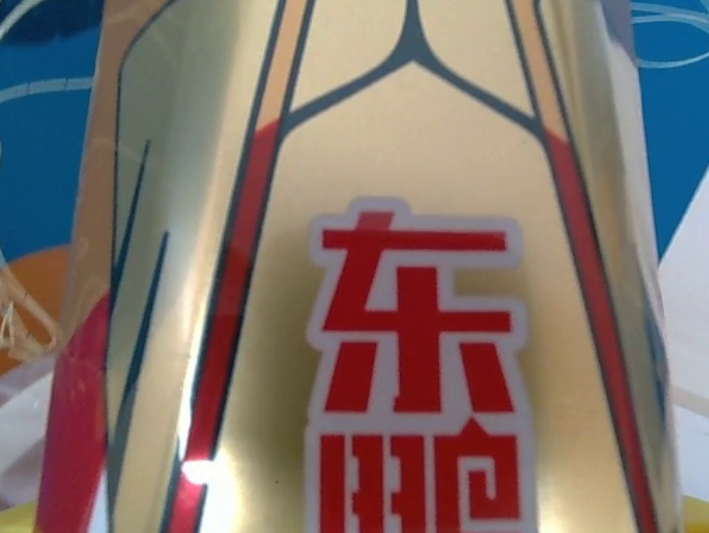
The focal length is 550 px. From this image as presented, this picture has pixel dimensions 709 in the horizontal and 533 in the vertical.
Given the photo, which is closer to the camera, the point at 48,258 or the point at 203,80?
the point at 203,80

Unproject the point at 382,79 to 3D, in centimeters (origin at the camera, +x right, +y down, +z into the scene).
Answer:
(0.3, -2.1, 6.4)

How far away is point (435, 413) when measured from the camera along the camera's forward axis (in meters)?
0.05

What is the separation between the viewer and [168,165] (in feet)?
0.20

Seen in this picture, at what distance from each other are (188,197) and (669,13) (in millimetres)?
490

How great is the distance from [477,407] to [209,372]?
0.03m

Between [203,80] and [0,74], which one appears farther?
[0,74]

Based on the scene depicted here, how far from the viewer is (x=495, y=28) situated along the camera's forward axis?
6.6 centimetres

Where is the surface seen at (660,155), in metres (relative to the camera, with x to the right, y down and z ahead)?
(0.270, -0.097, 0.487)

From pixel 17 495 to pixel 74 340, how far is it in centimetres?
21.1

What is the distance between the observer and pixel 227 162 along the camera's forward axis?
2.41 inches

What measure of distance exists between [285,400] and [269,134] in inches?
1.15

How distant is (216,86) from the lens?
6.4 centimetres

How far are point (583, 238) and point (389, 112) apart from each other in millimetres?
26

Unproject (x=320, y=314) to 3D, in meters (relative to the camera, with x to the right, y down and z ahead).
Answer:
(-0.003, 0.005, 0.057)

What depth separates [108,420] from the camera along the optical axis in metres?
0.06

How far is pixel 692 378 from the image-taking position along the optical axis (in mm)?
582

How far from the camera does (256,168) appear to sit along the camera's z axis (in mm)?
61

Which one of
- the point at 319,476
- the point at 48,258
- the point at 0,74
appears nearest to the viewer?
the point at 319,476

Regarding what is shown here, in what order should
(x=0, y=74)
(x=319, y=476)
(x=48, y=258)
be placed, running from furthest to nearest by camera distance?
(x=48, y=258) → (x=0, y=74) → (x=319, y=476)

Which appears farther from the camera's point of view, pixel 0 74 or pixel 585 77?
pixel 0 74

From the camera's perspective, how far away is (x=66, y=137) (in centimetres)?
26.5
